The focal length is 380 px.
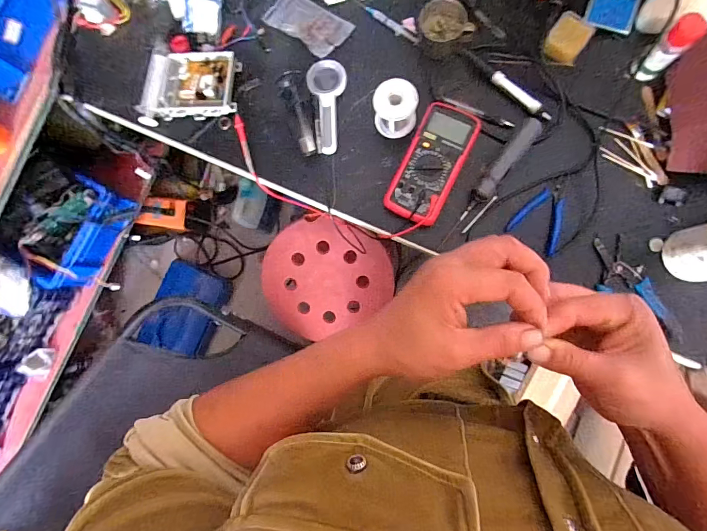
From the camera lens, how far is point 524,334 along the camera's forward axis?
0.224 metres

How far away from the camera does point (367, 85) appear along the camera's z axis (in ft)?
2.195

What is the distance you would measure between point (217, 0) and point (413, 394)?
74.4 centimetres

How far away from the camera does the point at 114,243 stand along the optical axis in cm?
111.7

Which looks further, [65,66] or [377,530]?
[65,66]

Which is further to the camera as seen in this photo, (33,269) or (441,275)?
(33,269)

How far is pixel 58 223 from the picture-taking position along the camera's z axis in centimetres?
98.6

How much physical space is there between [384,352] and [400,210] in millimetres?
400

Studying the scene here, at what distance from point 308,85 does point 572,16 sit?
0.452 meters

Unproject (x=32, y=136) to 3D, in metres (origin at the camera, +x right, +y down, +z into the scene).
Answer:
(-0.682, -0.274, 0.801)

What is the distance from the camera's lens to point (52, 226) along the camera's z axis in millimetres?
985

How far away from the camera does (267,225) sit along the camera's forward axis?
1334 mm

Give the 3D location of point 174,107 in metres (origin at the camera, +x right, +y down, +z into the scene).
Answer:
(-0.316, -0.280, 0.667)

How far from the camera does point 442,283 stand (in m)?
0.226

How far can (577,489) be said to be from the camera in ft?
0.696

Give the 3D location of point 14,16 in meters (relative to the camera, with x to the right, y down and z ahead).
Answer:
(-0.658, -0.482, 0.730)

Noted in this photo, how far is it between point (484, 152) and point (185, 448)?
1.915ft

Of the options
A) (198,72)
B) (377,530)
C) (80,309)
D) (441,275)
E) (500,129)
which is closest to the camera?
(377,530)

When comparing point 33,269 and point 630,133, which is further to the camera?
point 33,269

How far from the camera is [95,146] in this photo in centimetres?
106.5

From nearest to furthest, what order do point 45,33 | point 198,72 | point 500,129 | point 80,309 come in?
point 500,129 → point 198,72 → point 45,33 → point 80,309

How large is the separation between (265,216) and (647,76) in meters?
1.064

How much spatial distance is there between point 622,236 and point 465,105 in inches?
13.07
